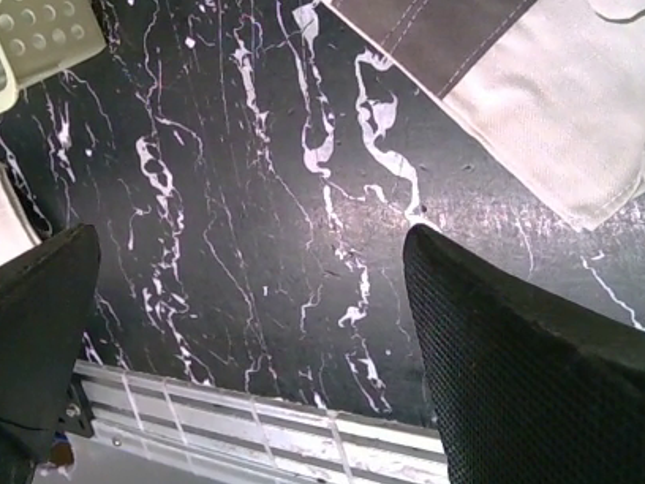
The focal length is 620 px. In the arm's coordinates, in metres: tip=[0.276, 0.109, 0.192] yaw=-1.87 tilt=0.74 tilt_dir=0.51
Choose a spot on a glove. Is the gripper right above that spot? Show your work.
Glove: pixel (565, 92)
Where the gripper would land: (464, 80)
Error right in the image ≈ 0.042 m
Error up in the image ≈ 0.000 m
Image right, in the arm's axes = (cos(yaw), sin(yaw)) = (cos(-1.87), sin(-1.87)) = (-0.295, -0.956)
Image up, in the arm's axes = (-sin(yaw), cos(yaw)) = (0.956, -0.295)
Move = error right × image right + error up × image up = 0.042 × (-0.295, -0.956) + 0.000 × (0.956, -0.295) = (-0.012, -0.040) m
Target = tip + move = (0.276, 0.109) + (-0.012, -0.040) = (0.264, 0.069) m
Distance to move = √((-0.012)² + (-0.040)²) = 0.042 m
Lined up (within 0.02 m)? 0.042 ≥ 0.02, so no
